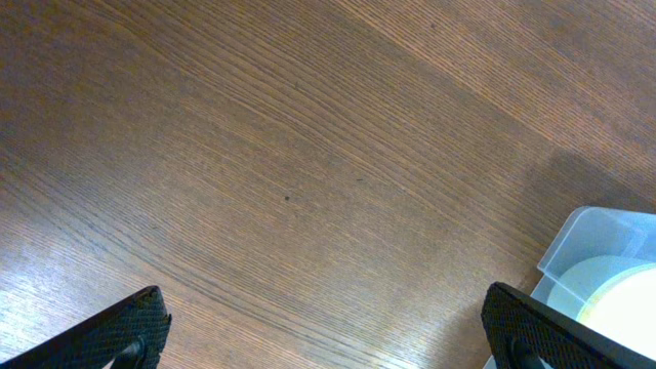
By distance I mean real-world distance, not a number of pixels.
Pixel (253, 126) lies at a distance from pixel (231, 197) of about 2.5 in.
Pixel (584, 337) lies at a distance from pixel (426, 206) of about 9.1 in.
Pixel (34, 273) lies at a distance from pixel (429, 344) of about 14.0 in.
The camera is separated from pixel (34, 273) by 11.1 in.
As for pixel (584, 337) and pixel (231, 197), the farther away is pixel (231, 197).
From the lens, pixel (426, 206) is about 11.5 in away.
